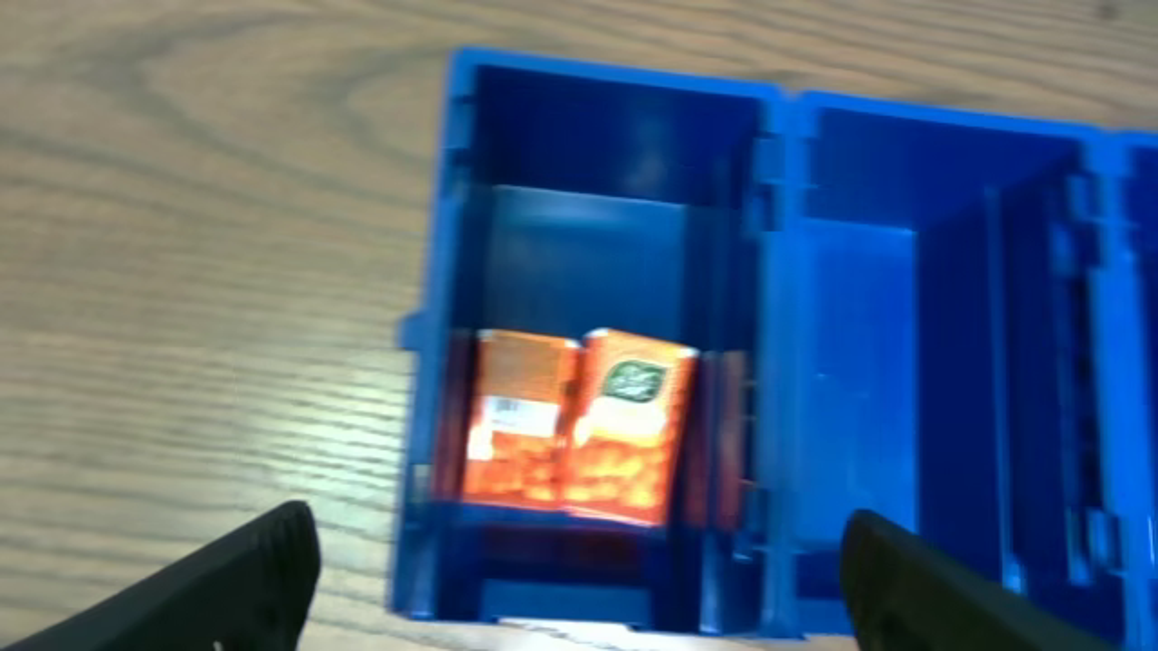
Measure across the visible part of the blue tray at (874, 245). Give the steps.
True size ≈ 20.6 cm
Edge pixels: (400, 331), (1144, 371)
Apparent size = √((1144 − 400)² + (371 − 331)²) = 745 px
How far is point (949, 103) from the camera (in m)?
0.265
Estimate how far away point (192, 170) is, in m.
0.236
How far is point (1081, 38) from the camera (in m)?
0.276
